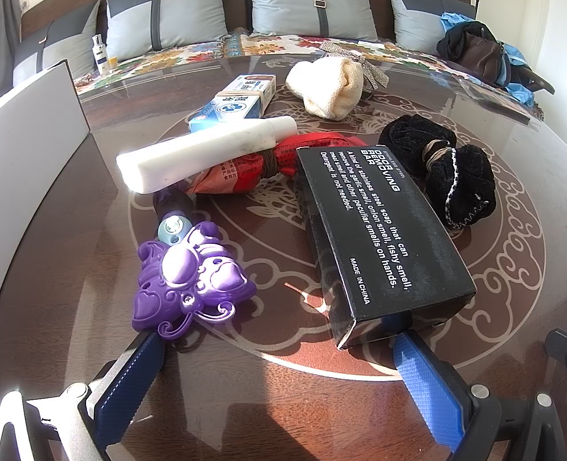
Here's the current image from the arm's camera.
Query: Has pixel [389, 69] got more than 40 in of space between it and the camera?
Result: No
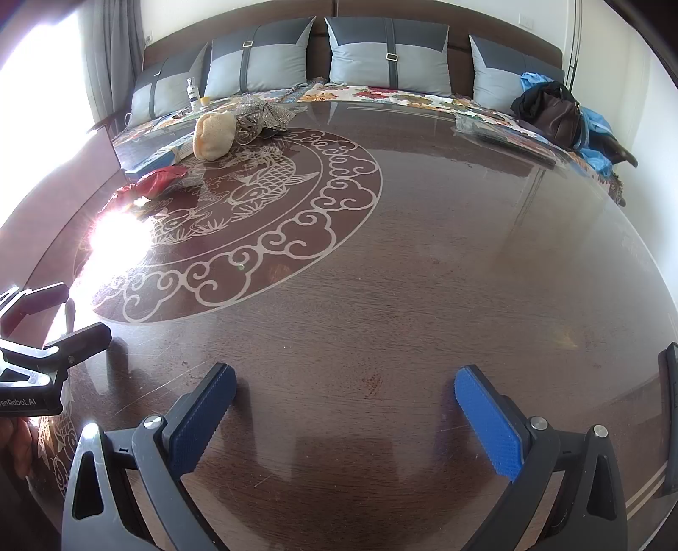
Query: Has pixel [493, 170] got more than 6 in of space between it and the camera?
Result: Yes
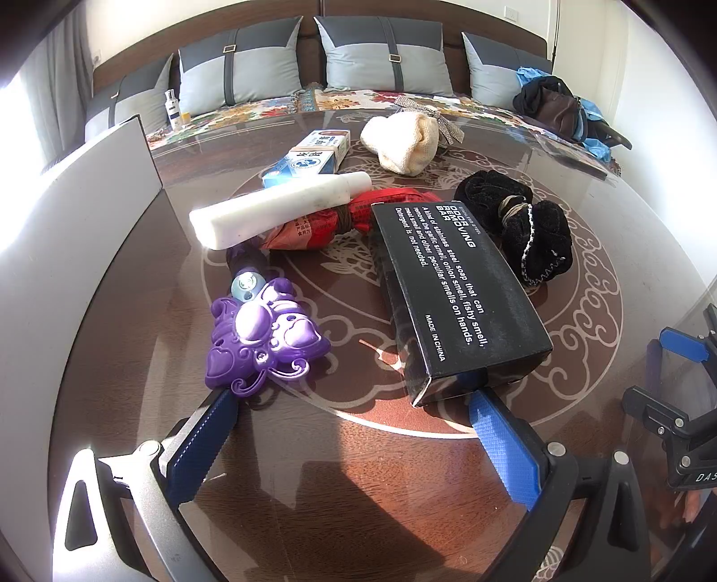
Query: Has pixel [482, 415] got more than 2 in of space between it and the camera?
Result: Yes
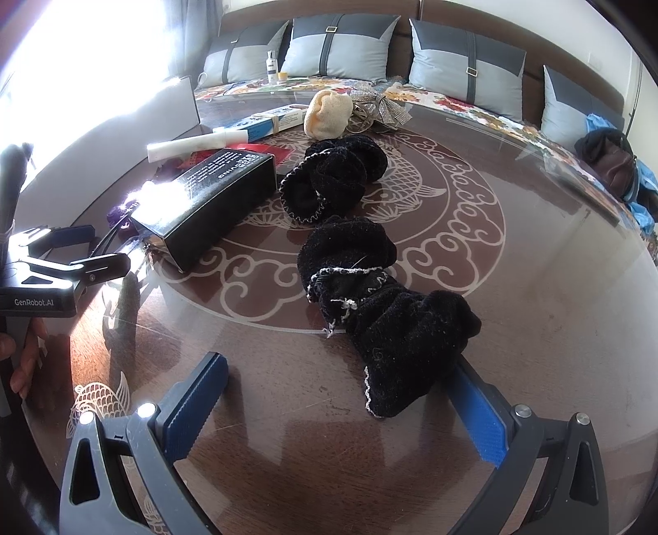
Query: Has pixel [363, 335] got more than 2 in of space between it and the camera?
Result: Yes
